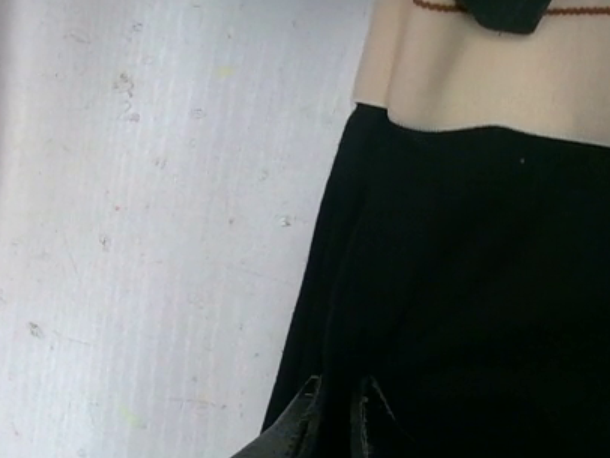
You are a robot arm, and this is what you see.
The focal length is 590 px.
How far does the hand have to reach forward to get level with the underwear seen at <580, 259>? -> The underwear seen at <580, 259> is 1.1 cm ahead.
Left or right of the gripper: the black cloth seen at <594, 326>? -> Should be right.
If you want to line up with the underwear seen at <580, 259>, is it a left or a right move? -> Right, as far as I can tell.
